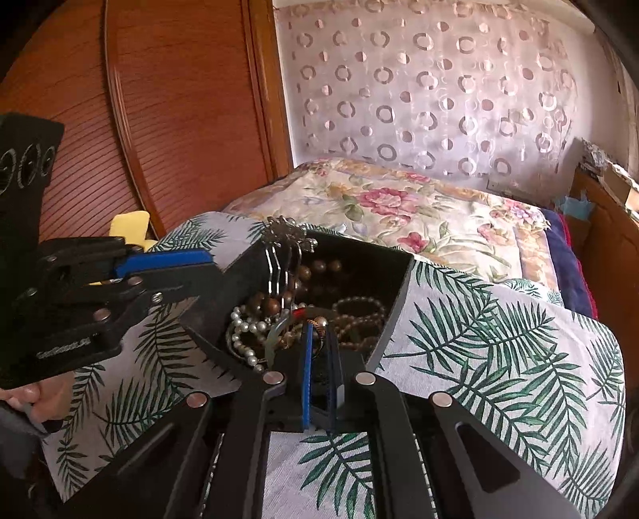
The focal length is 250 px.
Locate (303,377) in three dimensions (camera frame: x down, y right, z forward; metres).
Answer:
(0.038, -0.005, 0.081)

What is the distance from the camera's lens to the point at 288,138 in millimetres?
2073

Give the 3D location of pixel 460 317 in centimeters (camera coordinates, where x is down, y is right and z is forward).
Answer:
(4.3, 12.4, 18.8)

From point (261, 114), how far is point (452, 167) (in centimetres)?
141.6

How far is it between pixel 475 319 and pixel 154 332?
0.315 meters

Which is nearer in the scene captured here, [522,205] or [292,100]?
[522,205]

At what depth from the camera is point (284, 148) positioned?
2028 mm

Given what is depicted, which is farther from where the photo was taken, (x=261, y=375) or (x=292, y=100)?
(x=292, y=100)

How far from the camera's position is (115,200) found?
0.614 m

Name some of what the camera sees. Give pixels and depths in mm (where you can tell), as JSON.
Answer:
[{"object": "palm-leaf cloth", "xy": [499, 339], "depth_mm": 162}, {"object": "white pearl strand", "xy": [249, 353]}, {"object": "wooden wardrobe", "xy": [179, 100], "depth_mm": 666}, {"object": "black open box", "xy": [359, 255], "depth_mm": 193}]

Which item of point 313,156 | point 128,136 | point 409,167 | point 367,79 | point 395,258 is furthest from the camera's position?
point 313,156

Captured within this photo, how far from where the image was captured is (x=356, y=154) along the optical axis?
191.6cm

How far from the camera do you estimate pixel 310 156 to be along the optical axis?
6.949ft

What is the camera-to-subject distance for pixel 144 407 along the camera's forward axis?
0.486 ft

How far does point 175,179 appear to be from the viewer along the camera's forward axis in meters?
0.796

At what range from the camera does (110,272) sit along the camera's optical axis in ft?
0.351

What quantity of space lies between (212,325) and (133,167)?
0.810 meters

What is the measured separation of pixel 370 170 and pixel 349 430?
1309mm
